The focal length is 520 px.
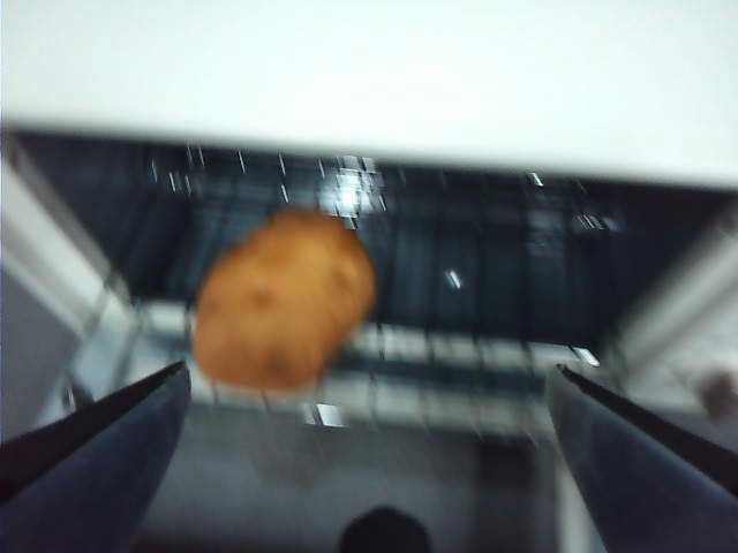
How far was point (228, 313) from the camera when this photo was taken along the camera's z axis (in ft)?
0.625

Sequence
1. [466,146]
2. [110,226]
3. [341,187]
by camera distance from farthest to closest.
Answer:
1. [341,187]
2. [110,226]
3. [466,146]

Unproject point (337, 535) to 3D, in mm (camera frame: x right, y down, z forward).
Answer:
(-21, 137, 274)

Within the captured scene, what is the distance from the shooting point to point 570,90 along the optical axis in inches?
6.16

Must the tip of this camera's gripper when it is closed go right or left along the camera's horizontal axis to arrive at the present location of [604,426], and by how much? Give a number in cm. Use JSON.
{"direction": "right", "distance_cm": 4.6}

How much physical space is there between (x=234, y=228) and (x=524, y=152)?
231 mm

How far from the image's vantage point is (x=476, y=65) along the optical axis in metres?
0.163

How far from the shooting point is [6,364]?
1.050 ft

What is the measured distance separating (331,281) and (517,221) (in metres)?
0.168

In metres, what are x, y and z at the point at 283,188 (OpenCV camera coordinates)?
(-0.063, -0.057, 0.344)

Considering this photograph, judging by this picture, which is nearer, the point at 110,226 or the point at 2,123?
the point at 2,123

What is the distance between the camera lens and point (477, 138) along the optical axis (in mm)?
147

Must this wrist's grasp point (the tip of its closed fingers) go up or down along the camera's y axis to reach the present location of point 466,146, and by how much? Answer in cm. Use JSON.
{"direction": "up", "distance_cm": 6.3}

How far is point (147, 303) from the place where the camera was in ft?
0.904

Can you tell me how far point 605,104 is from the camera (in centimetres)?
15.3

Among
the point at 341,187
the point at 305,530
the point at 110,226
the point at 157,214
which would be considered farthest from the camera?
the point at 341,187

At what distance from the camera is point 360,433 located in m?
0.302

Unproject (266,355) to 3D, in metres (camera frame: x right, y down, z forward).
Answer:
(-0.041, 0.029, 0.189)

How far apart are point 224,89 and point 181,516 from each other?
22.7 cm

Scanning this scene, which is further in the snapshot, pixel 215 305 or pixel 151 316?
pixel 151 316

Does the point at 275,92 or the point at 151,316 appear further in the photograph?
the point at 151,316

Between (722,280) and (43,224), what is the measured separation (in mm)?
266

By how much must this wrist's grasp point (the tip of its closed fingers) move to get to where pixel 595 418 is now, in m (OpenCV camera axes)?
(0.046, 0.004, -0.024)

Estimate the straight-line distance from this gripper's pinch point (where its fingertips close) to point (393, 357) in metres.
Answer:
0.163

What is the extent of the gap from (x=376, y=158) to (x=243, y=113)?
0.133 feet

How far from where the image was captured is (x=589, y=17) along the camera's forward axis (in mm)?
176

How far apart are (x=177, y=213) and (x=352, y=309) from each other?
0.545 feet
